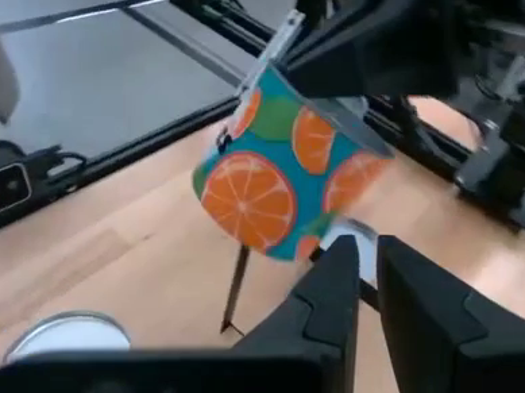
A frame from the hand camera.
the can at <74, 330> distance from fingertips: 230 millimetres
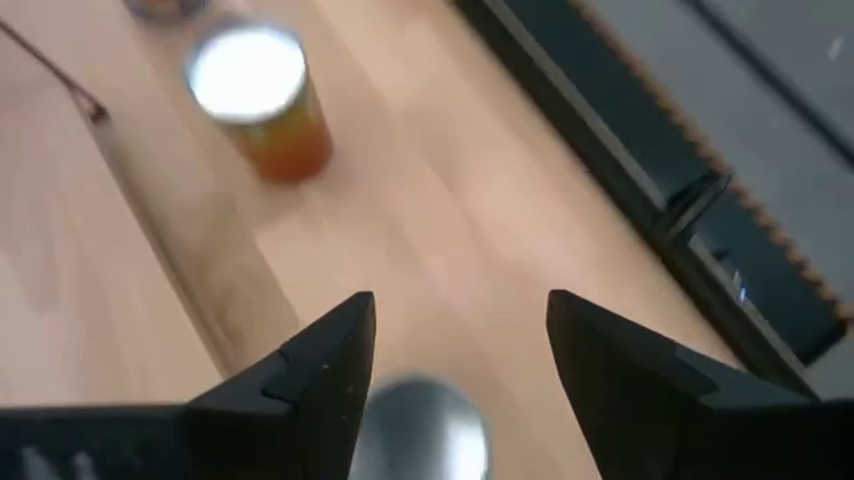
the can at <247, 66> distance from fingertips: 204 millimetres
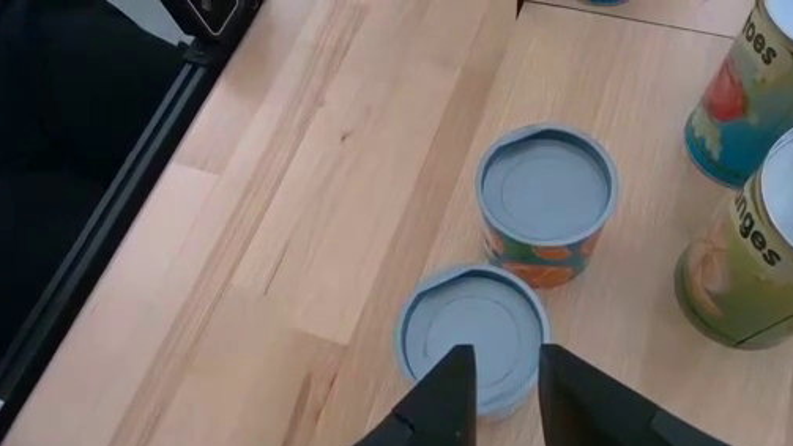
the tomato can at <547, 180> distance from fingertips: 154 millimetres
